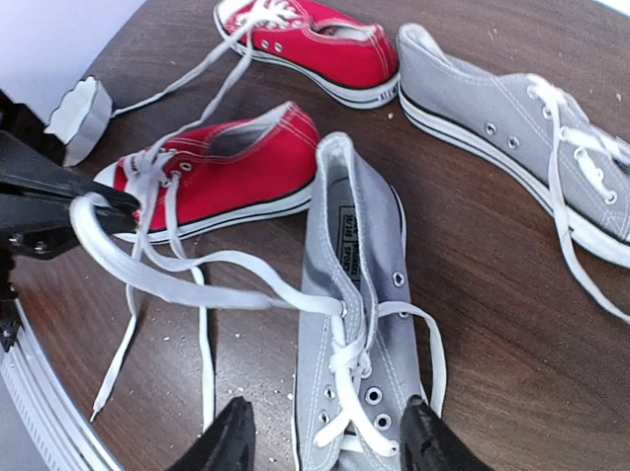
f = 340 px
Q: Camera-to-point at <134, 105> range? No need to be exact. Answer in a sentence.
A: The camera sees the point at <134, 105> at a depth of 0.37 m.
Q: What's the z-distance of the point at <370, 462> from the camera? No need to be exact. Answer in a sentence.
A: The camera is separated from the point at <370, 462> by 0.15 m.
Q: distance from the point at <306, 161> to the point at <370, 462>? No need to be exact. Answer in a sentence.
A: Taking depth into account, the point at <306, 161> and the point at <370, 462> are 0.19 m apart.
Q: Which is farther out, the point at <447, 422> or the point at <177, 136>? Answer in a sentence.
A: Given the point at <447, 422> and the point at <177, 136>, the farther one from the lens is the point at <177, 136>.
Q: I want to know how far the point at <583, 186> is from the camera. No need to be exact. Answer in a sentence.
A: Relative to the camera, the point at <583, 186> sits at a depth of 0.16 m.
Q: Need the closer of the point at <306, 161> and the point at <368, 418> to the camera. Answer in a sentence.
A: Comparing the point at <306, 161> with the point at <368, 418>, the nearer to the camera is the point at <368, 418>.
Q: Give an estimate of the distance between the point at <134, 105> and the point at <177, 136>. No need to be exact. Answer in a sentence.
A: The segment joining the point at <134, 105> and the point at <177, 136> has a length of 0.20 m.
